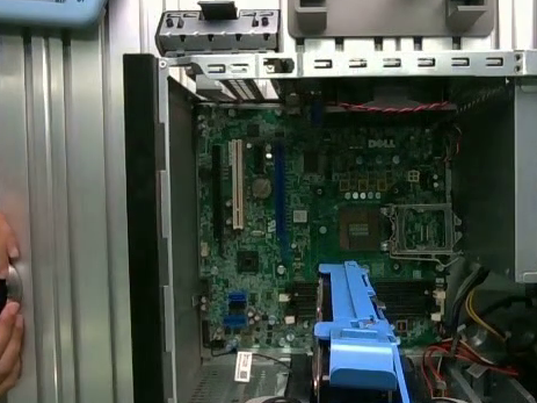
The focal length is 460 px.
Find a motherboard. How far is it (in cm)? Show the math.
Pixel: (306, 188)
Edge pixels: (200, 227), (456, 227)
Size in pixels = 456 - 200 = 256 px
True size ≈ 24.6 cm
Depth = focal length · true size / size in pixels = 460 · 24.6 / 256 = 44.2 cm
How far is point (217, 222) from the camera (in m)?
0.446
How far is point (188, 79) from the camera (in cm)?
34.8
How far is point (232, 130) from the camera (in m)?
0.447
